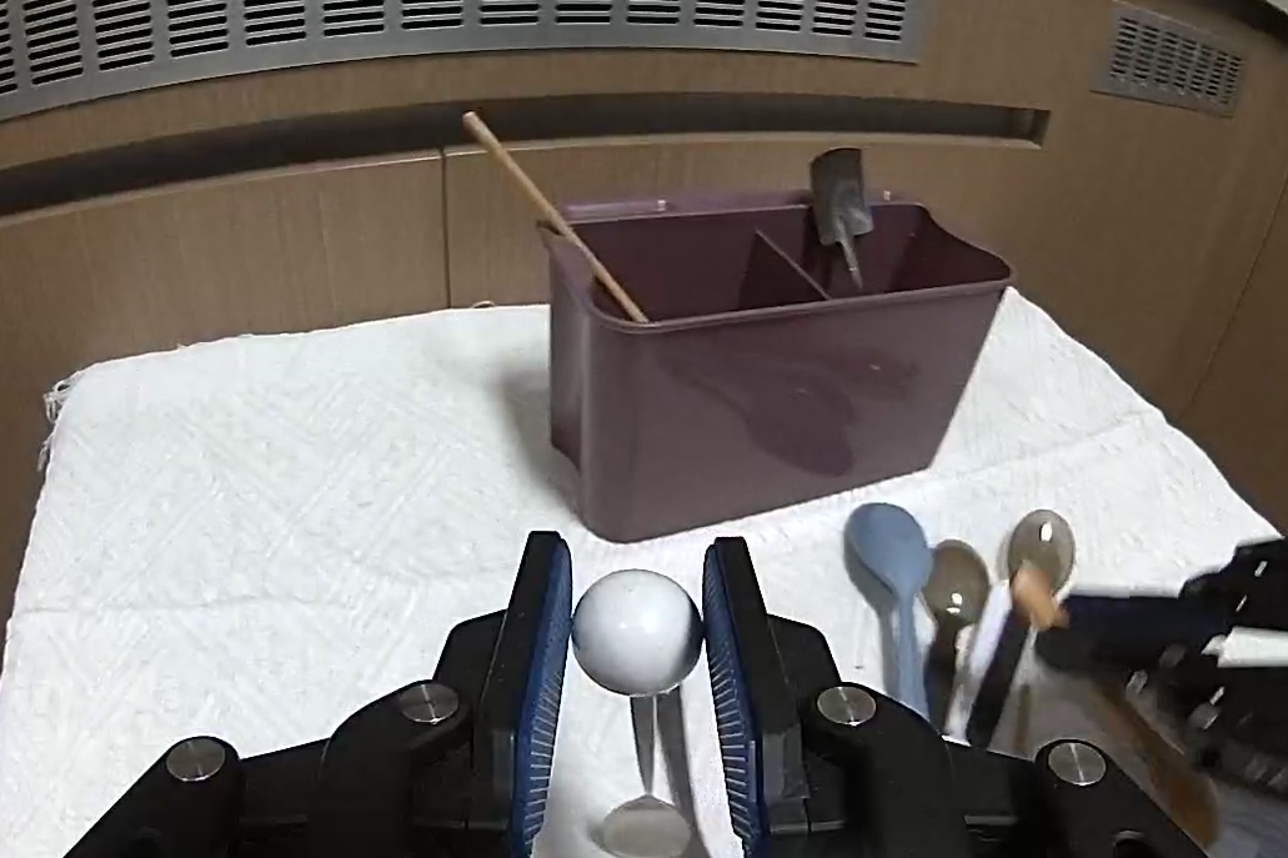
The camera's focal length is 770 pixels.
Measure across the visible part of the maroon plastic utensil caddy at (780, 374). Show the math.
True span ~ 13.4 cm
Opposite edges: (775, 194), (785, 504)
Span in the image = sqrt((785 - 775)**2 + (504 - 194)**2) = 310 px
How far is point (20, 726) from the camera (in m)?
0.184
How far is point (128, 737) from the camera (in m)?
0.195
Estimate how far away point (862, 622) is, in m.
0.273
